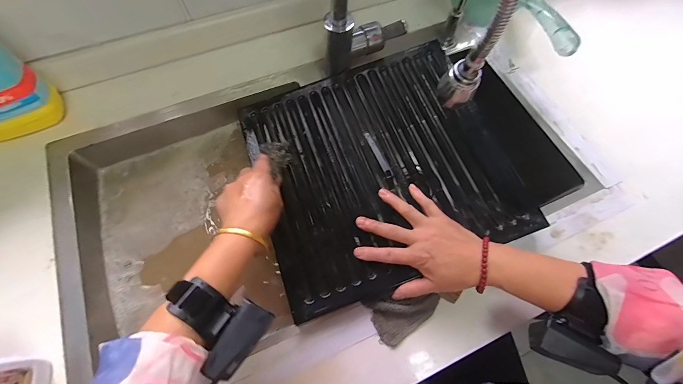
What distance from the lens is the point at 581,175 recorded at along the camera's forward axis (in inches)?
18.01

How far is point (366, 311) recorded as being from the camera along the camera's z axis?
371 mm

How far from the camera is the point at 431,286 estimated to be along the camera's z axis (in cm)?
34.7

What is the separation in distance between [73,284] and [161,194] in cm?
16.5

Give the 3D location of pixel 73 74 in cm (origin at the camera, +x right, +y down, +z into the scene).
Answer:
(-41.1, -18.0, 45.8)

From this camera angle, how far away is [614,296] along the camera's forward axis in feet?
0.901

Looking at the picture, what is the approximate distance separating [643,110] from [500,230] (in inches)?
45.89

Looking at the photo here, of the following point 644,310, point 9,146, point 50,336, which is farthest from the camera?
point 9,146

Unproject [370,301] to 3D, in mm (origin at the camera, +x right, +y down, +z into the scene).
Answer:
(35, 136, 369)

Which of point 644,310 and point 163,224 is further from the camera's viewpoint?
point 163,224

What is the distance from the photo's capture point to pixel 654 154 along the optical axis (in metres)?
1.153

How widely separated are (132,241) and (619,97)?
1.511 metres

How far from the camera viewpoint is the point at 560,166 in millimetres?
479

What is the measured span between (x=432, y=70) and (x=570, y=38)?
0.200 meters

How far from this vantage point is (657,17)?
77.9 cm

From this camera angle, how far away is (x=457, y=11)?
497 millimetres

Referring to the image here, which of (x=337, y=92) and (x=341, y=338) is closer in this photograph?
(x=341, y=338)

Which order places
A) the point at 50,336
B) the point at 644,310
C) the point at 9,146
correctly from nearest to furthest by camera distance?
the point at 644,310 < the point at 50,336 < the point at 9,146

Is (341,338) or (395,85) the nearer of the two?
(341,338)

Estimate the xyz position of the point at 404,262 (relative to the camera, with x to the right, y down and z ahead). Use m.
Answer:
(0.075, 0.083, 0.353)

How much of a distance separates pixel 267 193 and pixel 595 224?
457 millimetres

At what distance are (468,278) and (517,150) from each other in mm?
320

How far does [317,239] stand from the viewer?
392mm
